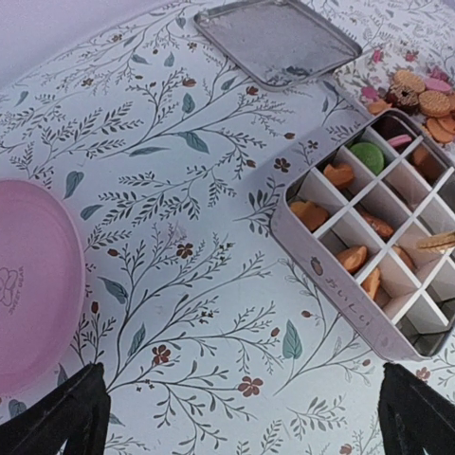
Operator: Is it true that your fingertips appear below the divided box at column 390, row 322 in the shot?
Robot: yep
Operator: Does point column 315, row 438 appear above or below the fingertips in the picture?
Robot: below
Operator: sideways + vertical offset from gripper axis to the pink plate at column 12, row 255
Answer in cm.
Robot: 21.5 cm to the left, then 4.7 cm down
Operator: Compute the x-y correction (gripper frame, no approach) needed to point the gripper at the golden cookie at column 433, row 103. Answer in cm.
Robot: 25.0 cm to the right, then 7.6 cm up
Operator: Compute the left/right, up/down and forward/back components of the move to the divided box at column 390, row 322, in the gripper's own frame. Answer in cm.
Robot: 10.4 cm to the right, then 6.5 cm down, then 9.4 cm forward
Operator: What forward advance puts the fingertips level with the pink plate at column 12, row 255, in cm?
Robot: ~14.8 cm
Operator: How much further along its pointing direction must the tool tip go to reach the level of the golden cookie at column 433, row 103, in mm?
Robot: ~327 mm
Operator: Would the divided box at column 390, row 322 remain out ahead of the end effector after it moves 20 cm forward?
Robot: nope
